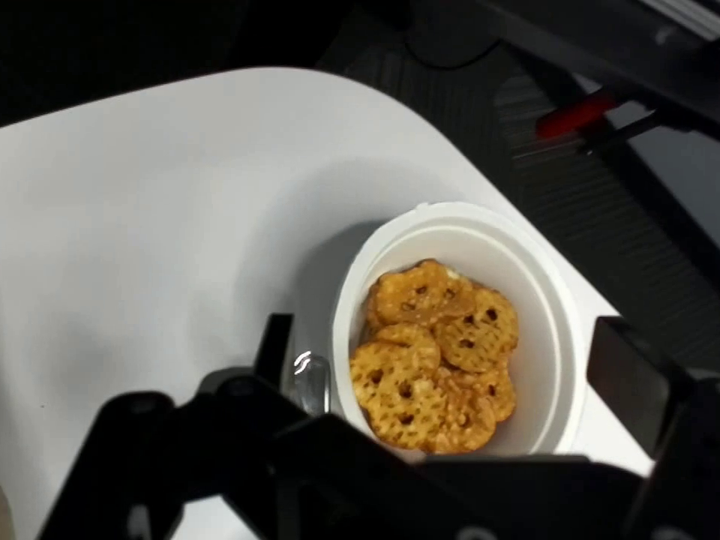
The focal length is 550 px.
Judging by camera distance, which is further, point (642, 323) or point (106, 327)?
point (642, 323)

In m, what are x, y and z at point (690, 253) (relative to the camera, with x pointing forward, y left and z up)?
(1.826, -1.062, 0.054)

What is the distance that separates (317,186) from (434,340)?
4.37 inches

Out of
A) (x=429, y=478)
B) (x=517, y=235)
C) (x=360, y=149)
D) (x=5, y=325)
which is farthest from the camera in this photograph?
(x=360, y=149)

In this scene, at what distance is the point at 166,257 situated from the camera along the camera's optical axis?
0.275 meters

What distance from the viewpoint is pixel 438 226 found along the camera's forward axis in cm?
29.8

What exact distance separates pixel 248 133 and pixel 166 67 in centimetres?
91.4

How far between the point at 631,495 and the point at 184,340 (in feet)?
0.746

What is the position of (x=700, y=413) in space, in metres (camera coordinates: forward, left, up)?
(0.103, -0.062, -0.026)

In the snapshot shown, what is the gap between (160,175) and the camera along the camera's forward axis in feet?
0.919

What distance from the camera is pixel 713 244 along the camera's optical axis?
1.762 meters

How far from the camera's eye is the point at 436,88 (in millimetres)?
1468

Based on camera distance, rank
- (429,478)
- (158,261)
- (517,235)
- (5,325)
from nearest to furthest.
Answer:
(429,478), (5,325), (158,261), (517,235)

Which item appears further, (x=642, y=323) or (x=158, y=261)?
(x=642, y=323)

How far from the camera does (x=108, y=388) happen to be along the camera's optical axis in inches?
10.04

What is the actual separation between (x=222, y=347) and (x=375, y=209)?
0.124 m

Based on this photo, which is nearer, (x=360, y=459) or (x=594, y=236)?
(x=360, y=459)

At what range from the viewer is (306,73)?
0.330 metres

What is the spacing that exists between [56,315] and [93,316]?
0.051 ft

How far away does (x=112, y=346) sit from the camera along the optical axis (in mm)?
259

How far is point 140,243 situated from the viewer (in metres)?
0.271

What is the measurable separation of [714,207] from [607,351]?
1820 mm

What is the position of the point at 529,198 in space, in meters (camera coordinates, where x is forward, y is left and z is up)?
(1.570, -0.475, 0.201)
